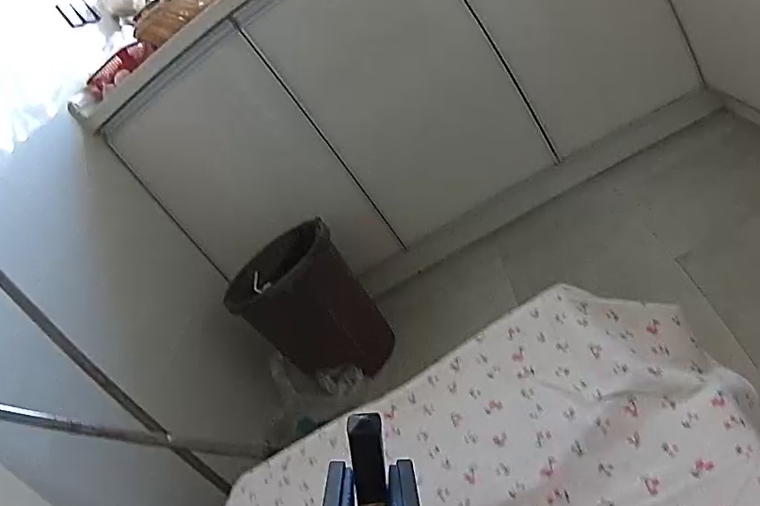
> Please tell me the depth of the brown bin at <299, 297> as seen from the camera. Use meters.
1.072
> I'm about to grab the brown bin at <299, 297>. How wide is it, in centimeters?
21.4
